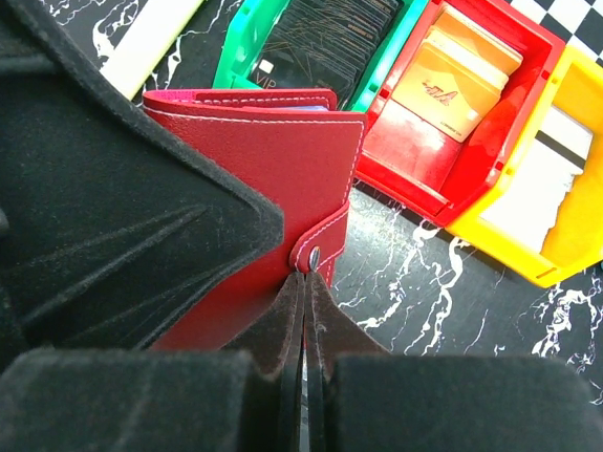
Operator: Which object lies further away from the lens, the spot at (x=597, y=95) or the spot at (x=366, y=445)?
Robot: spot at (x=597, y=95)
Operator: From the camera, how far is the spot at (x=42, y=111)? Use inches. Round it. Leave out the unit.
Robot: 3
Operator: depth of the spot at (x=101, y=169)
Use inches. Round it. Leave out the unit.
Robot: 3
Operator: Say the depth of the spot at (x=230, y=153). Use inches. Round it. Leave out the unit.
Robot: 4
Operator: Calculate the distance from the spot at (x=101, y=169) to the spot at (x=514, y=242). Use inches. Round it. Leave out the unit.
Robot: 15
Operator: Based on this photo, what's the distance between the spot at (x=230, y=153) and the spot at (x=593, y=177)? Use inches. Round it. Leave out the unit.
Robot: 16
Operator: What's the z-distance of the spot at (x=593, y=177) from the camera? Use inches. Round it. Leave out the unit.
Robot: 15
